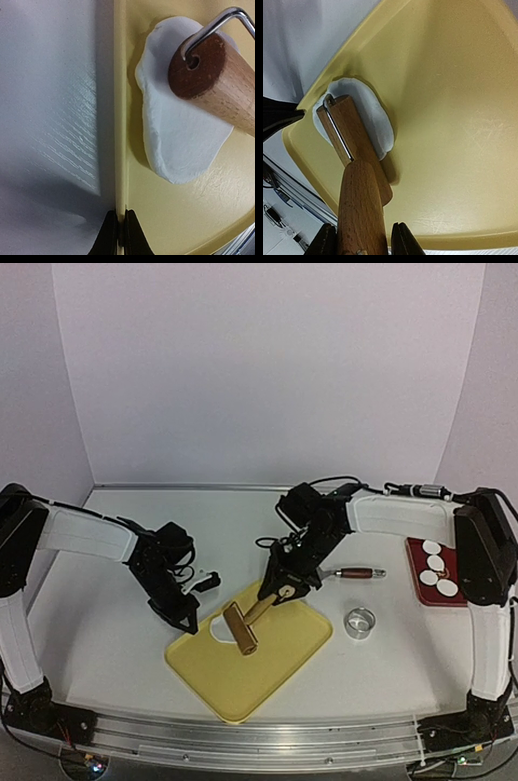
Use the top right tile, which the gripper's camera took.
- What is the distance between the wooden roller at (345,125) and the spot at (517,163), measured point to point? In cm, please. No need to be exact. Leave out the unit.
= 13
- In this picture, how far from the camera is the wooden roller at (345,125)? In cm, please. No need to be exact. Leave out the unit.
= 14
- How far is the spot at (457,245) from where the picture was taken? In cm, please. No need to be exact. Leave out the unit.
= 19
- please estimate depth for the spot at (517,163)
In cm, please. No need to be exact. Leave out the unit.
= 12
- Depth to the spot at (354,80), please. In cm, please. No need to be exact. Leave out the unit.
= 15
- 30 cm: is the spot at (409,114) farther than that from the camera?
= No.
